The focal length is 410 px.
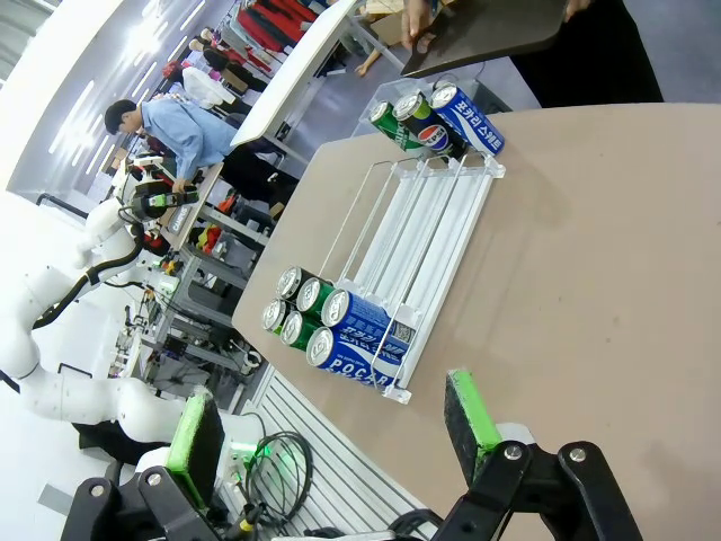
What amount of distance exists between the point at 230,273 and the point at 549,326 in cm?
248.3

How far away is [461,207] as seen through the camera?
2.042 feet

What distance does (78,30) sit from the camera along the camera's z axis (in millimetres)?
3001

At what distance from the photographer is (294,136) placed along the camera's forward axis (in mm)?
4446

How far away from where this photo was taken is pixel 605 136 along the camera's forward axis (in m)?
0.47

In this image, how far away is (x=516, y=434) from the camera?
0.10 m

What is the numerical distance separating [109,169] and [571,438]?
787.9 cm

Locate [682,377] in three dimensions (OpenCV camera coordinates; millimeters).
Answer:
(312, 94, 301)

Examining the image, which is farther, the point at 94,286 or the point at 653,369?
the point at 94,286

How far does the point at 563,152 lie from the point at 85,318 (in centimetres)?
272.7

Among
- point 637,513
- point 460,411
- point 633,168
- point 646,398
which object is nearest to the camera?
point 460,411

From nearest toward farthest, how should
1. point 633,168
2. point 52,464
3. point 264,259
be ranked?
point 633,168 < point 264,259 < point 52,464

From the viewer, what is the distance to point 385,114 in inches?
26.77

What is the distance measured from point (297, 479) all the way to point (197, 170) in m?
2.19

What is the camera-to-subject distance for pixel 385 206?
2.590ft

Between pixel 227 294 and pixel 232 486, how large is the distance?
2293mm

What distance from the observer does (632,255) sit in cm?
39.0

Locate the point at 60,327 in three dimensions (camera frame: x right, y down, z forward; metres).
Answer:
(-1.932, 0.308, 2.122)

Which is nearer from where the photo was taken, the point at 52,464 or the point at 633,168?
the point at 633,168

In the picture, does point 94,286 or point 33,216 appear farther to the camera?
point 33,216

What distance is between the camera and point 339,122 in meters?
3.66

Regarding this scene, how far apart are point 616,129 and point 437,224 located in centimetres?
31.9

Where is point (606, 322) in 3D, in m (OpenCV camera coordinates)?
(0.267, 0.047, 0.388)
